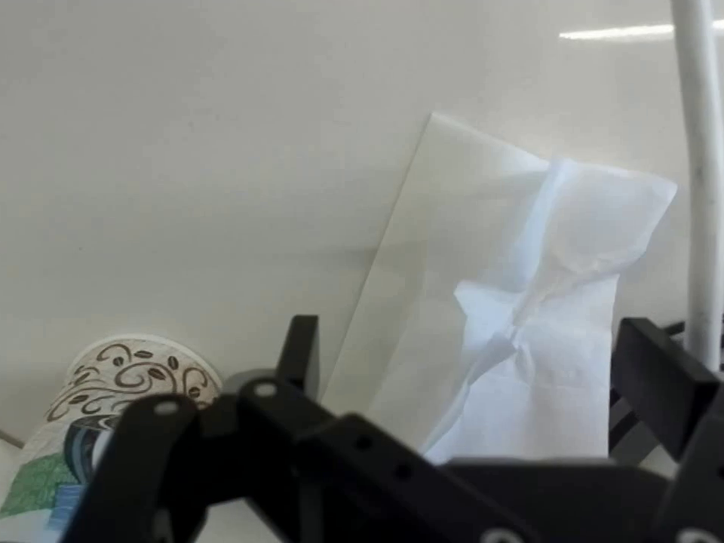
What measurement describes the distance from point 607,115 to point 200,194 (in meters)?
0.188

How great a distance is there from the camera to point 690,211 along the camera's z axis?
264 mm

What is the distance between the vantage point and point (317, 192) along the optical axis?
0.261 meters

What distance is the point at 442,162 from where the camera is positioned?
253mm

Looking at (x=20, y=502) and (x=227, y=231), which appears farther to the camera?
(x=227, y=231)

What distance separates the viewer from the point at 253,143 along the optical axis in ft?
0.824

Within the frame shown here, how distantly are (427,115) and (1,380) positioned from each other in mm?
268

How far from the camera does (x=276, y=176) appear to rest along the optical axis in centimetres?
25.7

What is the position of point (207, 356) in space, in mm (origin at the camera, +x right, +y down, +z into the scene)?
(-83, 46, 296)

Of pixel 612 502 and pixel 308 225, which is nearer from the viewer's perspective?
pixel 612 502

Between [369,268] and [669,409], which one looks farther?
[369,268]

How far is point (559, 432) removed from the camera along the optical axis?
27.9 cm

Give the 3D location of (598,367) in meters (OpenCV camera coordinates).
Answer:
(0.119, 0.048, 0.278)

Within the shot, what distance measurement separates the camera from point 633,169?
0.255m

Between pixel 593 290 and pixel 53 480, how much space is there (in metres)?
0.251

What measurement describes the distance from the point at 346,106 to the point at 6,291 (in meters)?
0.197

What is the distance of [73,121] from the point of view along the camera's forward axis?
0.812ft
